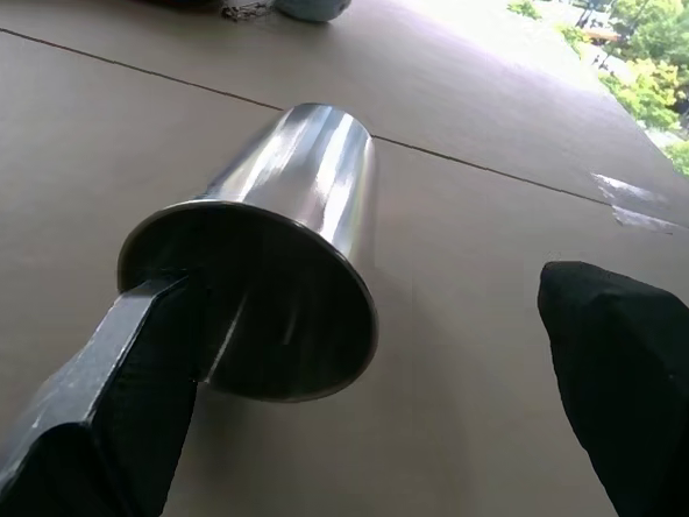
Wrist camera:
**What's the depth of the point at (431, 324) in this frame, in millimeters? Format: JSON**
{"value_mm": 162}

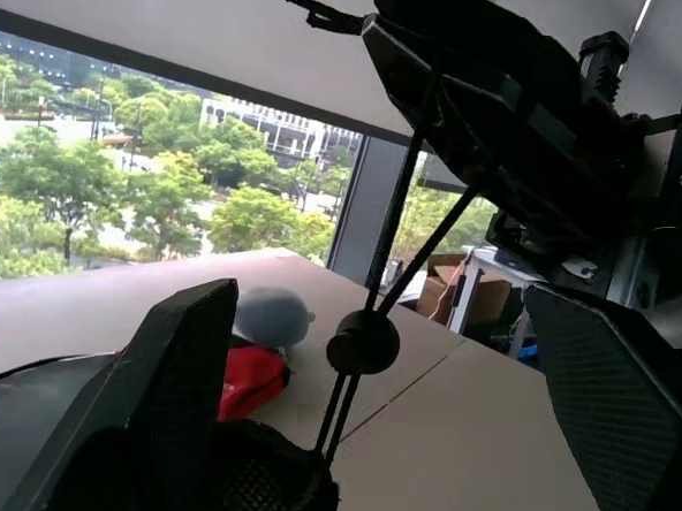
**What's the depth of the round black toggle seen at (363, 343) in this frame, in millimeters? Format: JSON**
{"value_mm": 115}

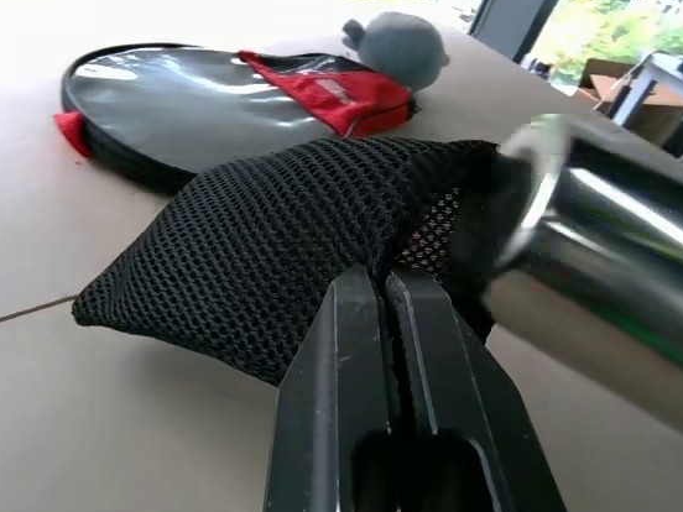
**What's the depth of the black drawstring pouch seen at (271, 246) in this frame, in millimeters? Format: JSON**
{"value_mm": 129}

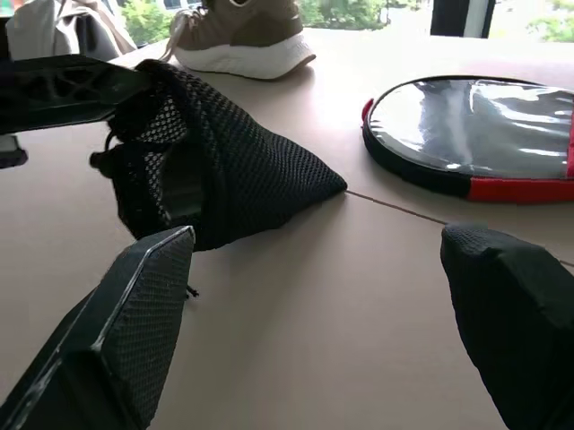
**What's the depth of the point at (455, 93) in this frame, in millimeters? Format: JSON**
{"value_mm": 321}

